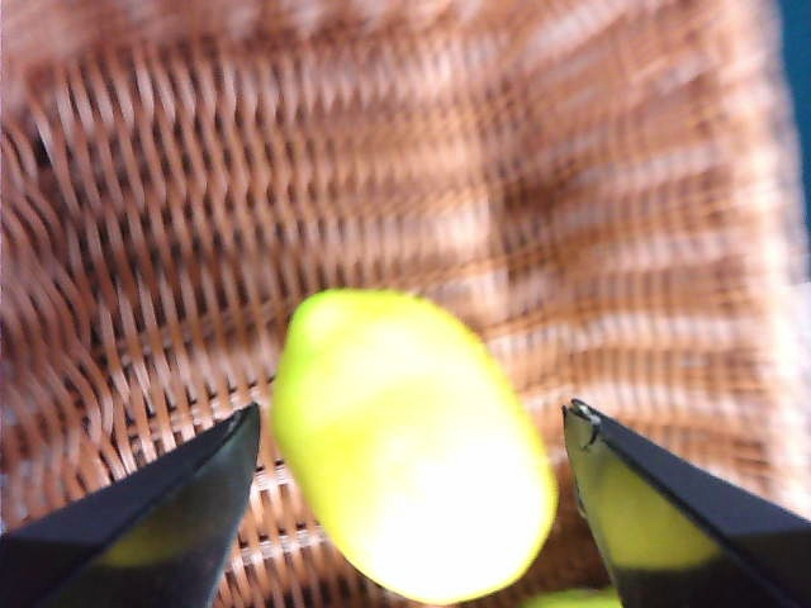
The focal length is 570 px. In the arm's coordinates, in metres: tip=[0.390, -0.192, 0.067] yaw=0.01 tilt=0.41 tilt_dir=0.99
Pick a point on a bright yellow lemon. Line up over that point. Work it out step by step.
Bright yellow lemon: at (412, 443)
Spot straight below the gripper: (414, 421)
Error right in the image ≈ -0.003 m
Error up in the image ≈ -0.002 m
Image right, in the arm's axes = (cos(yaw), sin(yaw)) = (cos(0.01), sin(0.01)) = (1.000, 0.010)
Image up, in the arm's axes = (-sin(yaw), cos(yaw)) = (-0.010, 1.000)
Move = error right · image right + error up · image up = -0.003 · (1.000, 0.010) + (-0.002) · (-0.010, 1.000) = (-0.003, -0.002) m
Goal = tip + move = (0.390, -0.192) + (-0.003, -0.002) = (0.387, -0.194) m
Length of the move = √((-0.003)² + (-0.002)²) = 0.004 m
Lined up before moving (within 0.02 m)? 0.004 < 0.02, so yes
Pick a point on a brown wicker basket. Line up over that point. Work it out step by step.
Brown wicker basket: at (532, 204)
Spot straight below the gripper: (414, 421)
Error right in the image ≈ 0.049 m
Error up in the image ≈ 0.058 m
Image right, in the arm's axes = (cos(yaw), sin(yaw)) = (cos(0.01), sin(0.01)) = (1.000, 0.010)
Image up, in the arm's axes = (-sin(yaw), cos(yaw)) = (-0.010, 1.000)
Move = error right · image right + error up · image up = 0.049 · (1.000, 0.010) + 0.058 · (-0.010, 1.000) = (0.048, 0.058) m
Goal = tip + move = (0.390, -0.192) + (0.048, 0.058) = (0.438, -0.134) m
Length of the move = √(0.048² + 0.058²) = 0.075 m
Lined up before moving (within 0.02 m)? 0.075 ≥ 0.02, so no
